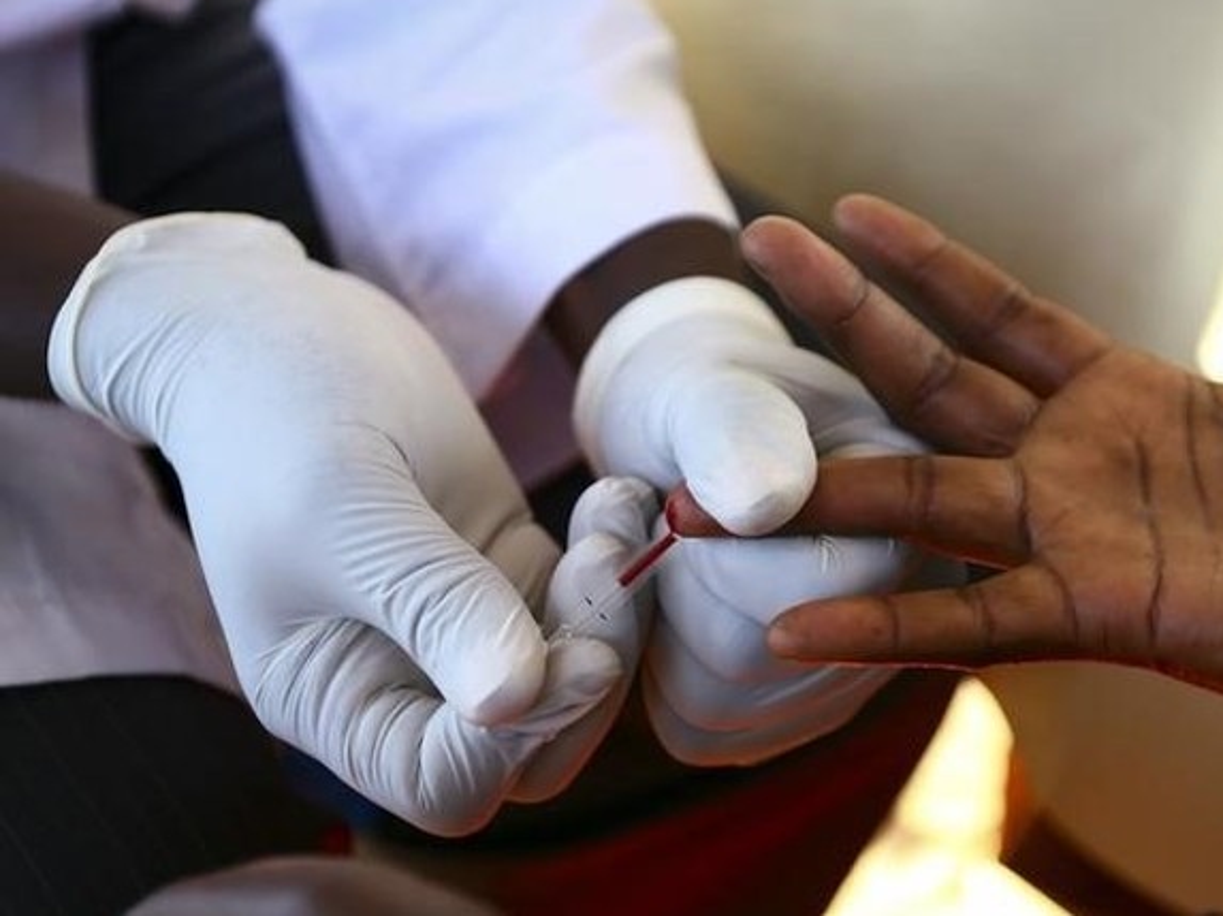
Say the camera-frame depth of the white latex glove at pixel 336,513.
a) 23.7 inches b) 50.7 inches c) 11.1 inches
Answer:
a)
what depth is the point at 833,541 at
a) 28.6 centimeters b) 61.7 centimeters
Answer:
b)
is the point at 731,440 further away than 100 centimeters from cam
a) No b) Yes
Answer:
a)
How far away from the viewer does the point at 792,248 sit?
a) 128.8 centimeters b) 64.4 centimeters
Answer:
b)
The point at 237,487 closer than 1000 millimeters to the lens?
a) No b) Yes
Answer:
b)
